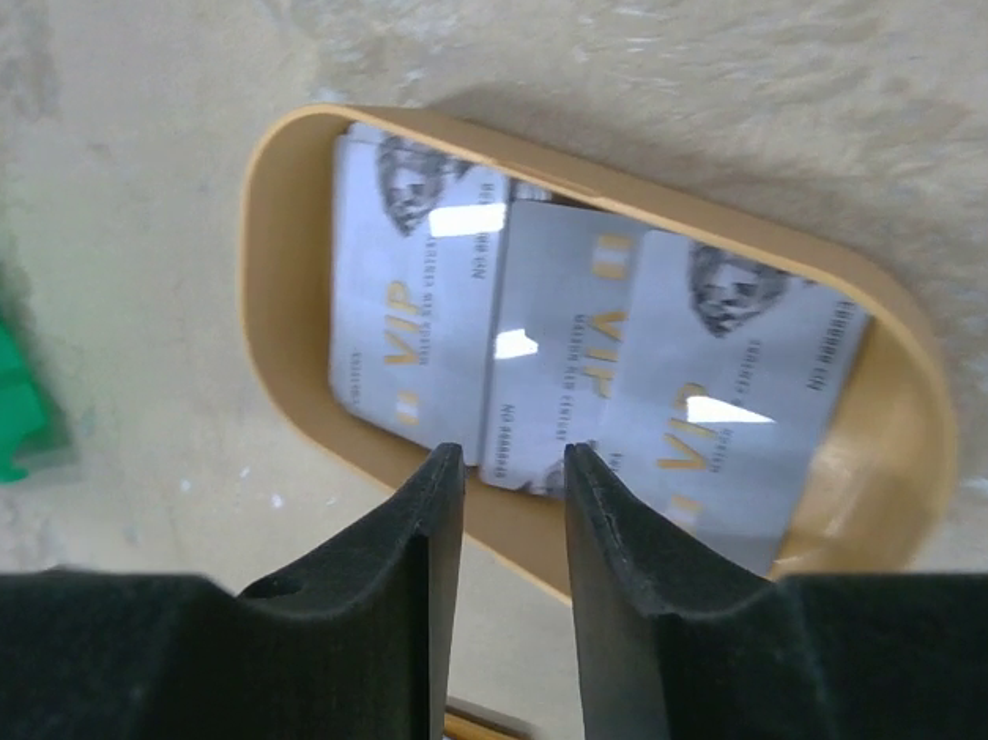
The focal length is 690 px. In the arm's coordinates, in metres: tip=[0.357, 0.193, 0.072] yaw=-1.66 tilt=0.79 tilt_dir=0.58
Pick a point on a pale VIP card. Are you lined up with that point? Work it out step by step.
Pale VIP card: at (741, 336)
Spot straight below the gripper: (597, 403)
Offset right in the image ≈ 0.034 m
Offset up in the image ≈ 0.021 m
Image right, in the arm's axes = (cos(yaw), sin(yaw)) = (cos(-1.66), sin(-1.66)) = (-0.089, -0.996)
Image up, in the arm's axes = (-sin(yaw), cos(yaw)) = (0.996, -0.089)
Move = offset right * image right + offset up * image up = 0.034 * (-0.089, -0.996) + 0.021 * (0.996, -0.089) = (0.018, -0.036) m
New position = tip + move = (0.357, 0.193) + (0.018, -0.036) = (0.375, 0.157) m
Length of the move = sqrt(0.018^2 + (-0.036)^2) = 0.040 m
Lined up (within 0.02 m)? 0.040 >= 0.02, so no
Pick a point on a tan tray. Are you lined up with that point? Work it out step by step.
Tan tray: at (881, 469)
Spot straight below the gripper: (597, 403)
Offset right in the image ≈ 0.069 m
Offset up in the image ≈ -0.008 m
Image right, in the arm's axes = (cos(yaw), sin(yaw)) = (cos(-1.66), sin(-1.66)) = (-0.089, -0.996)
Image up, in the arm's axes = (-sin(yaw), cos(yaw)) = (0.996, -0.089)
Move = offset right * image right + offset up * image up = 0.069 * (-0.089, -0.996) + (-0.008) * (0.996, -0.089) = (-0.014, -0.068) m
New position = tip + move = (0.357, 0.193) + (-0.014, -0.068) = (0.343, 0.125) m
Length of the move = sqrt((-0.014)^2 + (-0.068)^2) = 0.069 m
Lined up (within 0.02 m)? 0.069 >= 0.02, so no
